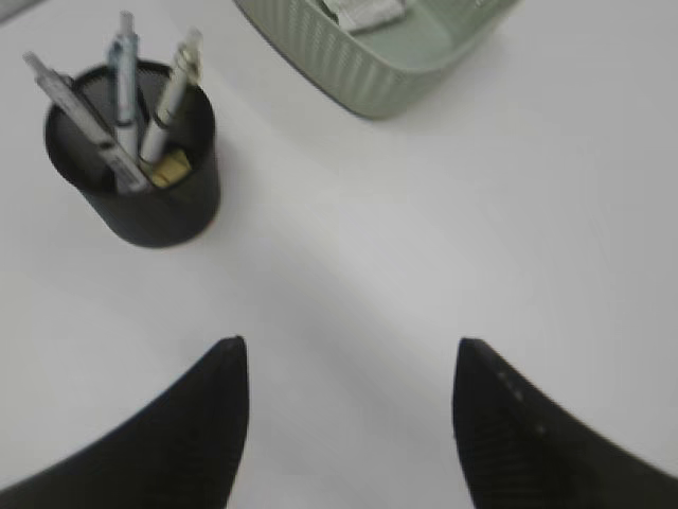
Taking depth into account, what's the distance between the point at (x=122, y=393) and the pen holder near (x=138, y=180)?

They're about 12.7 cm apart.

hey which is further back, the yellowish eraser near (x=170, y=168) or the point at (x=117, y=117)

That's the yellowish eraser near (x=170, y=168).

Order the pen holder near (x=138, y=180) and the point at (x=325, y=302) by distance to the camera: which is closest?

The pen holder near (x=138, y=180), I think.

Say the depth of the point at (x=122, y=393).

31.3 cm, roughly.

